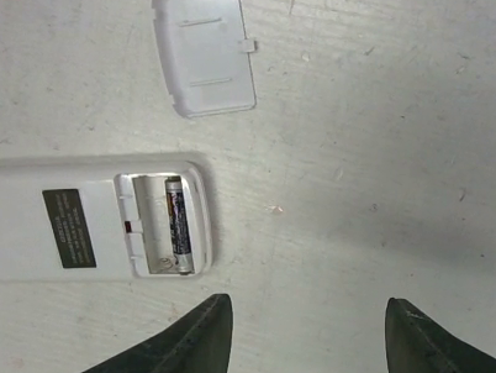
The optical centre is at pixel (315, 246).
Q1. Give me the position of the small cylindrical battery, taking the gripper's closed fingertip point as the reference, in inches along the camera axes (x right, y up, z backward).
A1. [-2.3, 1.7, -2.4]

